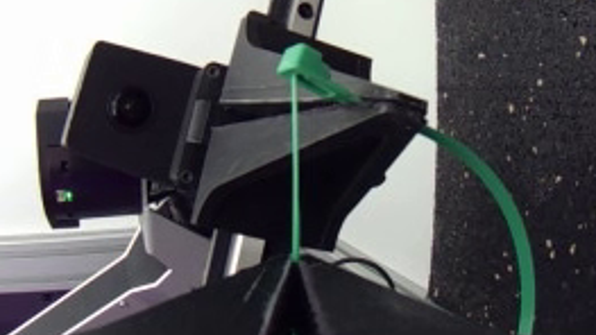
<question>The surface at [443, 121] and the surface at [69, 57]: which of them is farther from the lens?</question>
<answer>The surface at [69, 57]</answer>
<question>I want the one farther from the camera, the surface at [506, 16] or the surface at [1, 82].</question>
<answer>The surface at [1, 82]</answer>
<question>Which is closest to the camera between the surface at [370, 93] and the surface at [53, 141]?</question>
<answer>The surface at [370, 93]</answer>
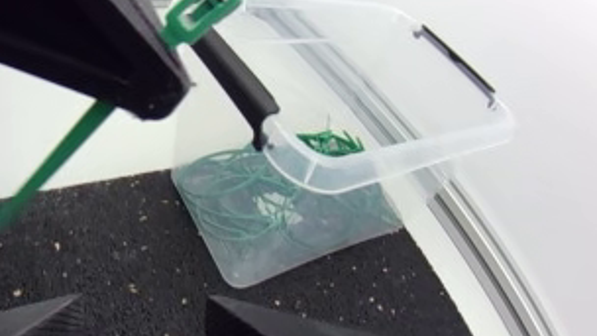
<question>The surface at [250, 30] and the surface at [458, 252]: which of them is farther from the lens?</question>
<answer>The surface at [458, 252]</answer>
<question>I want the one farther from the camera, the surface at [507, 217] or the surface at [122, 193].</question>
<answer>The surface at [507, 217]</answer>
<question>Which is closest to the camera between the surface at [158, 93] and the surface at [101, 305]?</question>
<answer>The surface at [158, 93]</answer>
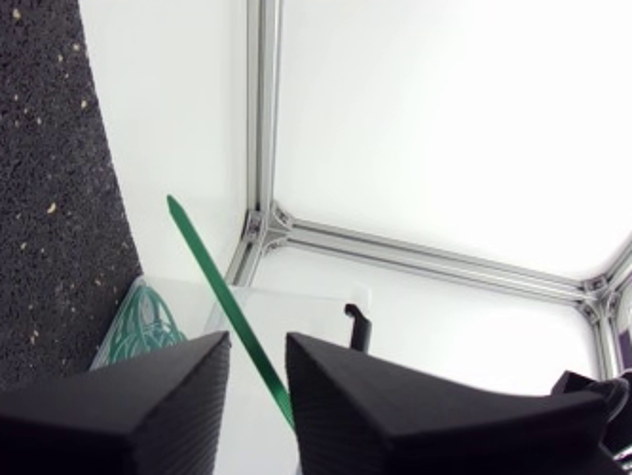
<question>The surface at [604, 377] and the surface at [61, 367]: which of them is farther from the lens?</question>
<answer>The surface at [604, 377]</answer>
<question>I want the one farther from the camera, the surface at [551, 242] or the surface at [27, 118].</question>
<answer>The surface at [551, 242]</answer>
<question>Which is closest to the camera between the surface at [450, 327] and the surface at [325, 95]?</question>
<answer>The surface at [325, 95]</answer>
